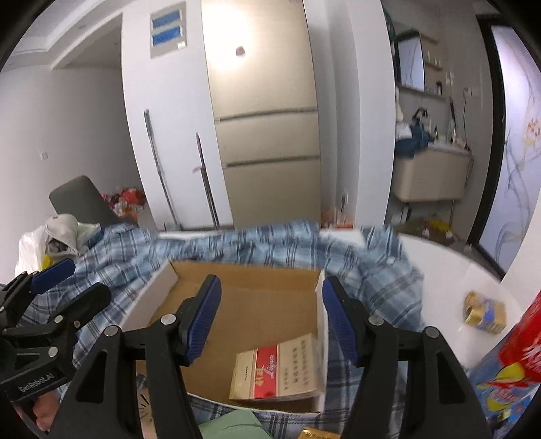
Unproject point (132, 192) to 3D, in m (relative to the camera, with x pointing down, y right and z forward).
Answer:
(-0.469, -1.950, 2.452)

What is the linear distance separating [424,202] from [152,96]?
2.62 m

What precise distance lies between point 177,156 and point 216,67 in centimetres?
89.9

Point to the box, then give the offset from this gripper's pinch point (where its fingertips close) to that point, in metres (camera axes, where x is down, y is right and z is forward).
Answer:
[162, 280], offset (0.050, -0.167, 0.156)

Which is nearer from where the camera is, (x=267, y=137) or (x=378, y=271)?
(x=378, y=271)

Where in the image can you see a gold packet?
[485, 312]

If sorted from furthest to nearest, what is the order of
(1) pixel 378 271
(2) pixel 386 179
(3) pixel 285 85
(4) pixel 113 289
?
(2) pixel 386 179 > (3) pixel 285 85 > (4) pixel 113 289 > (1) pixel 378 271

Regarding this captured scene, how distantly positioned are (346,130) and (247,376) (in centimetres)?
140.6

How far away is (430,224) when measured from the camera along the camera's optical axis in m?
1.60

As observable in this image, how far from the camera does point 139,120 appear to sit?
4.347 ft

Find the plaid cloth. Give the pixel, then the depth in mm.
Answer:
[271,243], 380 mm

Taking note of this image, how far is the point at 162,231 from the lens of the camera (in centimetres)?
187.1

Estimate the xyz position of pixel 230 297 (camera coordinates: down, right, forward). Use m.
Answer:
(0.104, -0.058, 0.286)

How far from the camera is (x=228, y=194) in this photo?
3.746 ft

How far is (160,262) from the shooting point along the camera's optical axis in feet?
1.16

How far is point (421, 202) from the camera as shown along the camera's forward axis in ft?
5.33

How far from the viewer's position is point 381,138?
1011 mm

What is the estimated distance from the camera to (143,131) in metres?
1.38

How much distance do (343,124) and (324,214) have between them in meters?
0.73

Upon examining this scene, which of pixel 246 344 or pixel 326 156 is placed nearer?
pixel 246 344
